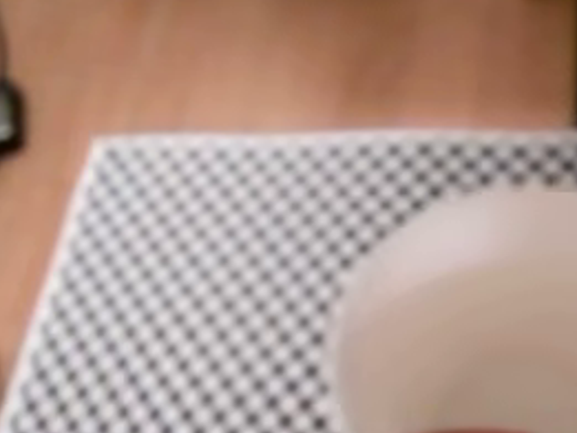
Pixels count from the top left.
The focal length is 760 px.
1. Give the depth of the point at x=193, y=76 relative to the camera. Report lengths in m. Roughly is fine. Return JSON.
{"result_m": 1.11}
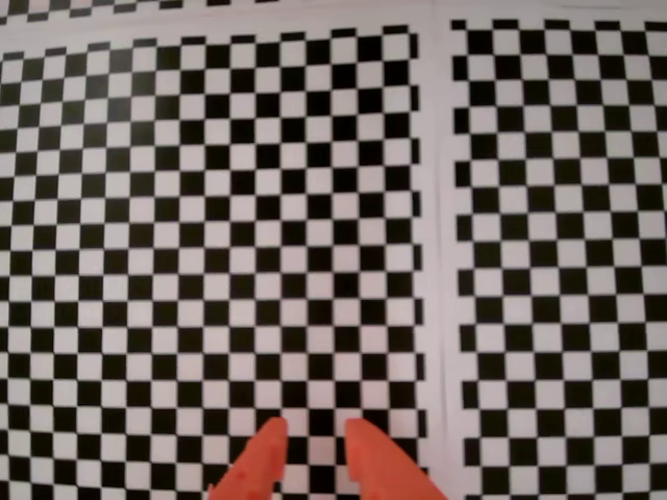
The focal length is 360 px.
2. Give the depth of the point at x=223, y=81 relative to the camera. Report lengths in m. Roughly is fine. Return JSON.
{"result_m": 0.10}
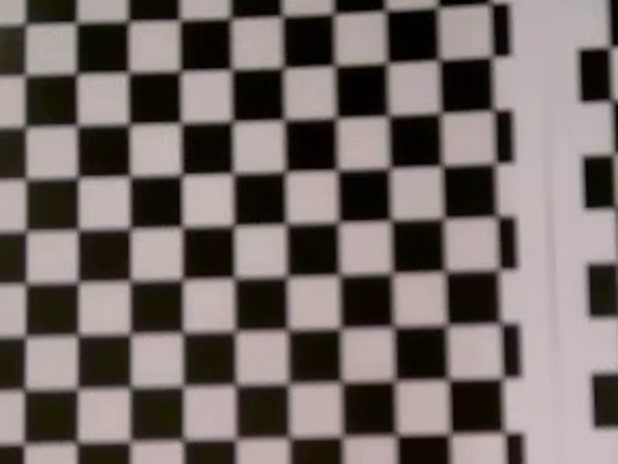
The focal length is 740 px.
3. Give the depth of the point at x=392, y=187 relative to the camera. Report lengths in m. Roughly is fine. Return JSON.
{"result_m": 0.10}
